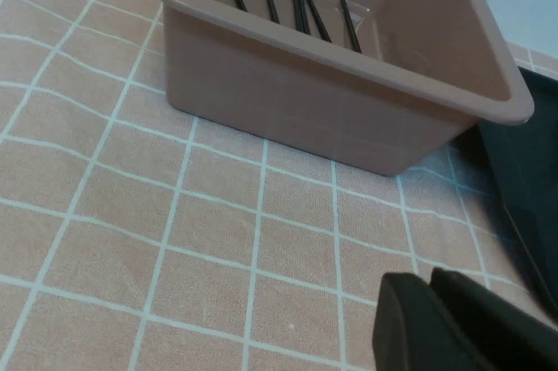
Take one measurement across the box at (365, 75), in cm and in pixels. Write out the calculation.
Physical size ≈ 20.1 cm
Edge pixels: (165, 75), (521, 75)
Size in pixels = 521 - 165 = 356 px
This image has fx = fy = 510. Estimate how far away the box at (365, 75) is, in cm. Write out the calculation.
Distance = focal length × physical size / size in pixels = 510 × 20.1 / 356 = 28.8 cm
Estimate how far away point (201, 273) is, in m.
0.247
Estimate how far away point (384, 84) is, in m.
0.251
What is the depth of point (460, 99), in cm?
25.4
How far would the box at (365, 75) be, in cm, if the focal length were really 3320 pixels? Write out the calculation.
Distance = focal length × physical size / size in pixels = 3320 × 20.1 / 356 = 187.4 cm
